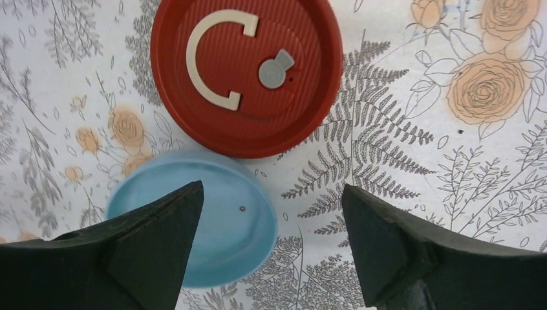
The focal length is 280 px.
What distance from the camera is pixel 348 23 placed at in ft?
0.526

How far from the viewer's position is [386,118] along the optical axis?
173mm

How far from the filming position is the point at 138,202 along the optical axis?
18.1 centimetres

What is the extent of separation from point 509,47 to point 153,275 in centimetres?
20.4

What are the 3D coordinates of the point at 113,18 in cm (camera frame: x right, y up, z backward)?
(-10.7, 9.1, -18.5)

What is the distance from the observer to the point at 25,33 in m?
0.200

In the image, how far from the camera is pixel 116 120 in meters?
0.209

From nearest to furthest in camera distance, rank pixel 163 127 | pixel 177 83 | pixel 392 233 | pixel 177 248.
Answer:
pixel 392 233, pixel 177 248, pixel 177 83, pixel 163 127

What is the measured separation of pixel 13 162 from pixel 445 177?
34.3 cm

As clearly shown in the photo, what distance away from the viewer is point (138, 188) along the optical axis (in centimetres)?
17.6

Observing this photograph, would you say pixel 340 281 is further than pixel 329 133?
Yes

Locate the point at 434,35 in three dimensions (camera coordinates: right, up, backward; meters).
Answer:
(0.090, 0.067, -0.154)

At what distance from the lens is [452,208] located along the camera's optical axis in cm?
18.2

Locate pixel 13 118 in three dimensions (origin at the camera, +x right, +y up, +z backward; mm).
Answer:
(-212, 30, -226)

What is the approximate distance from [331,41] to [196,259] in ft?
0.605

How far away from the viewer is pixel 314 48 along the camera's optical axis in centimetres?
15.4

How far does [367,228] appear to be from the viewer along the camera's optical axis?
11.2cm

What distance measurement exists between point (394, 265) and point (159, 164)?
131 millimetres

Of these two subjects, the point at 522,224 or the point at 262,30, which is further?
the point at 522,224

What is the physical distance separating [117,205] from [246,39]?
0.129 m

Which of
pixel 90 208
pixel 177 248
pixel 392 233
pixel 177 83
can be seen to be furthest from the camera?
pixel 90 208

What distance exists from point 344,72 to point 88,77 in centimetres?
18.2

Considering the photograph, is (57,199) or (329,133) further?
(57,199)
